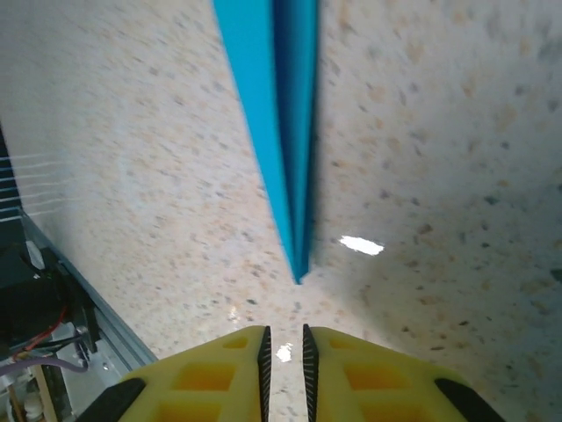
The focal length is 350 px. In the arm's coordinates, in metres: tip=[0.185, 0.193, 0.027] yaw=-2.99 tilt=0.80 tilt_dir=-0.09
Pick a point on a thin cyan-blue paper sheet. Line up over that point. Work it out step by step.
Thin cyan-blue paper sheet: pixel (270, 41)
Spot straight below the gripper: (335, 311)
Error right in the picture ≈ -0.021 m
Error up in the picture ≈ 0.079 m
Picture right, in the arm's axes = (cos(yaw), sin(yaw)) = (cos(-2.99), sin(-2.99)) = (-0.989, -0.151)
Picture up, in the arm's axes = (-sin(yaw), cos(yaw)) = (0.151, -0.989)
Move = error right * picture right + error up * picture up = -0.021 * (-0.989, -0.151) + 0.079 * (0.151, -0.989) = (0.033, -0.075) m
New position = tip + move = (0.185, 0.193) + (0.033, -0.075) = (0.218, 0.118) m
Distance to move = sqrt(0.033^2 + (-0.075)^2) = 0.082 m
Lined up to begin with (within 0.02 m)? 0.082 >= 0.02, so no
